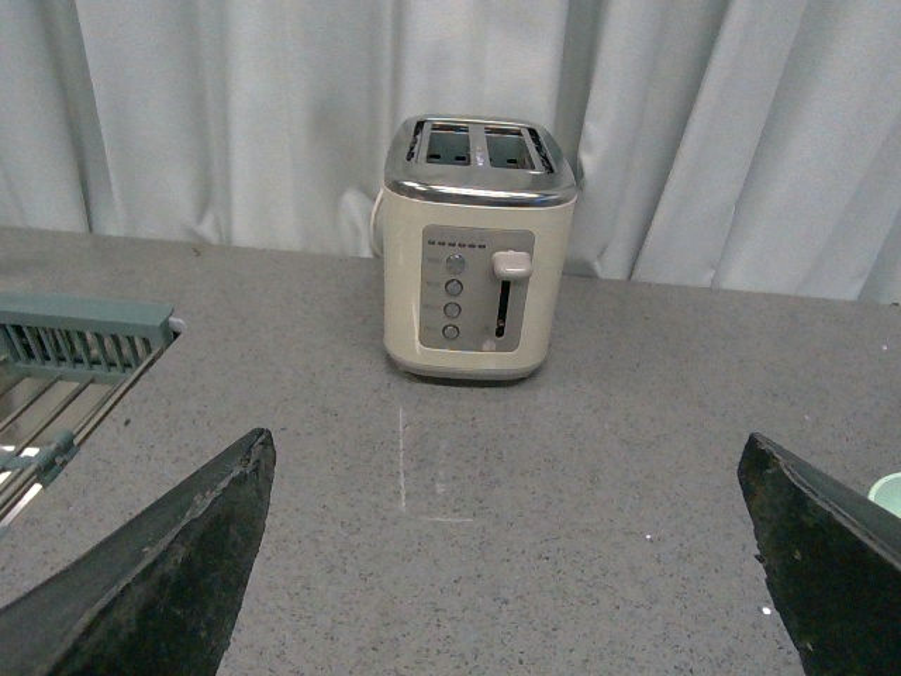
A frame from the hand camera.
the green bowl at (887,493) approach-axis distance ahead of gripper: 7.3 inches
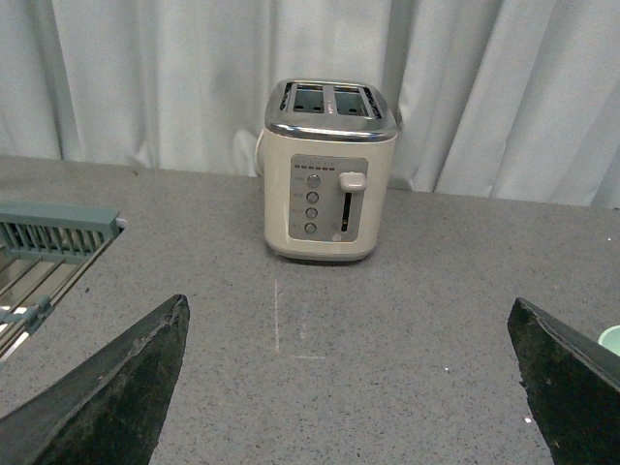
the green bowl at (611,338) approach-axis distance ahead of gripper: 7.3 inches
